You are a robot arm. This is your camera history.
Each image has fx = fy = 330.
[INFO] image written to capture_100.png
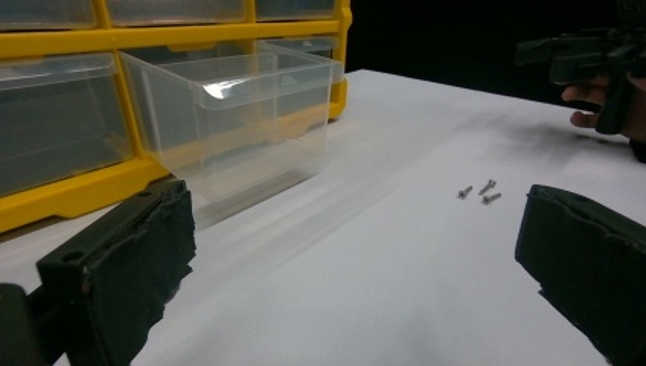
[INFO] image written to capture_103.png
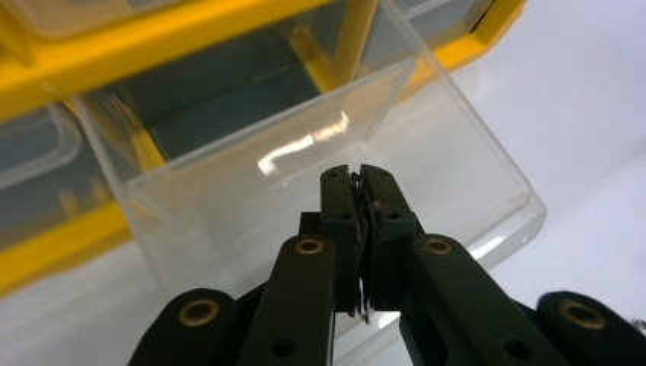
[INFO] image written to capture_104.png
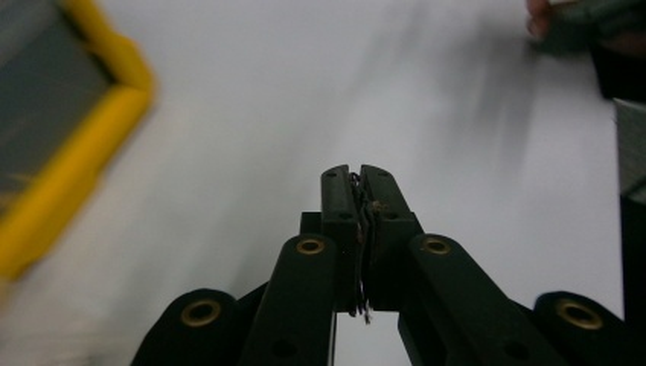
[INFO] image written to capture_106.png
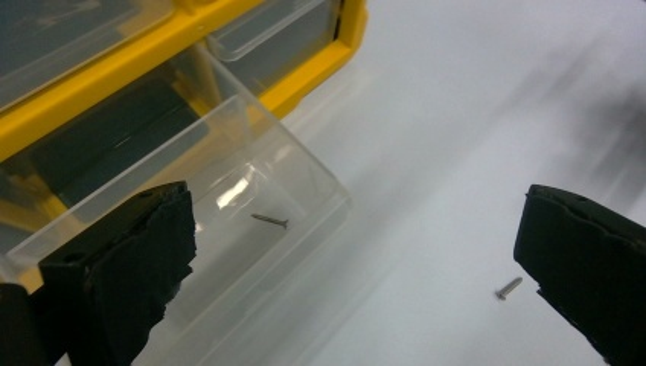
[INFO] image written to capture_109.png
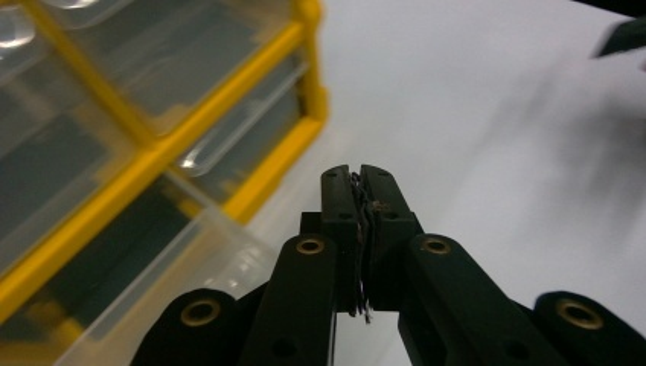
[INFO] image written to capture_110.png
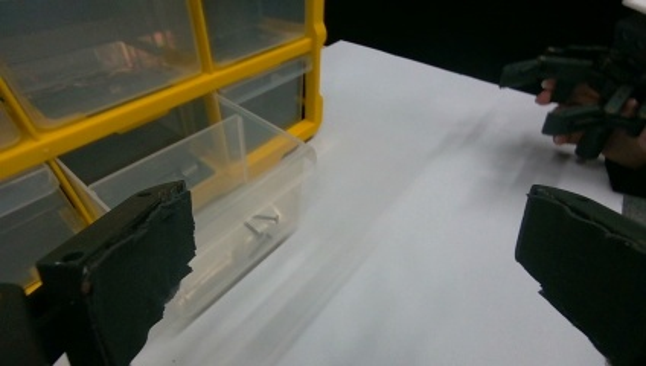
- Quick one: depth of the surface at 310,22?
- 0.32 m
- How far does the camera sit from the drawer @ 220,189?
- 0.28 m
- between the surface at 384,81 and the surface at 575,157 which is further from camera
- The surface at 384,81
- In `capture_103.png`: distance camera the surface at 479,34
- 0.24 m
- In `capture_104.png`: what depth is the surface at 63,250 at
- 0.19 m
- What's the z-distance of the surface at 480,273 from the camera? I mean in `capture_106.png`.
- 0.24 m
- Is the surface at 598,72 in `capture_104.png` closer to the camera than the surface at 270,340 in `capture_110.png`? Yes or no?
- No
